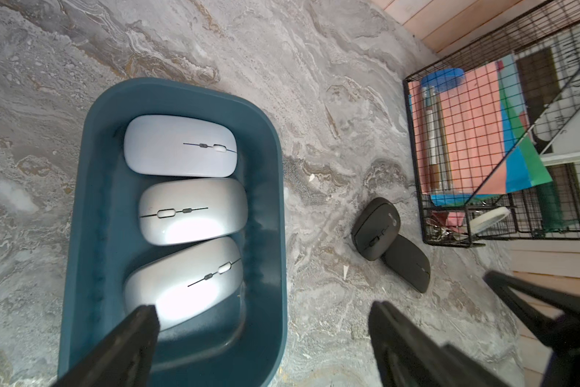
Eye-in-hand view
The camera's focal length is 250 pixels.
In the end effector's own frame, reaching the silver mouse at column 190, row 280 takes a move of 0.067 m left, 0.097 m down and 0.097 m forward.
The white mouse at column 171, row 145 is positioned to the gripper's left.
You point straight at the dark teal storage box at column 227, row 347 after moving 0.037 m left and 0.175 m down.
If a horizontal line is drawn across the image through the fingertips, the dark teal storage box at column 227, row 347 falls below it.
